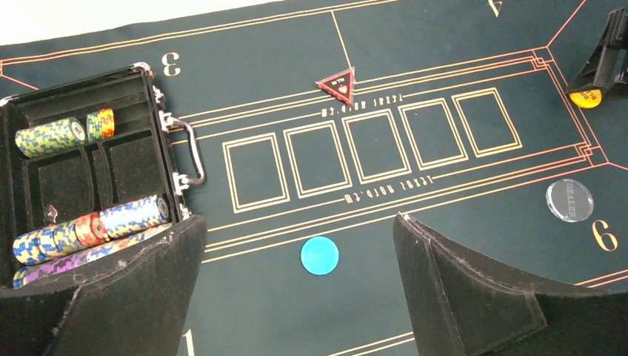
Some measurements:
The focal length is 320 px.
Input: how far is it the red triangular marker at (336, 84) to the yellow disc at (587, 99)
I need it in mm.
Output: Approx. 409mm
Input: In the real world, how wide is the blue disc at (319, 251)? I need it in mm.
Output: Approx. 51mm
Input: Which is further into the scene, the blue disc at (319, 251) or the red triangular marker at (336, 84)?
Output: The red triangular marker
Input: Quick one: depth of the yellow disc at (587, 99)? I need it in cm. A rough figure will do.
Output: Approx. 51cm
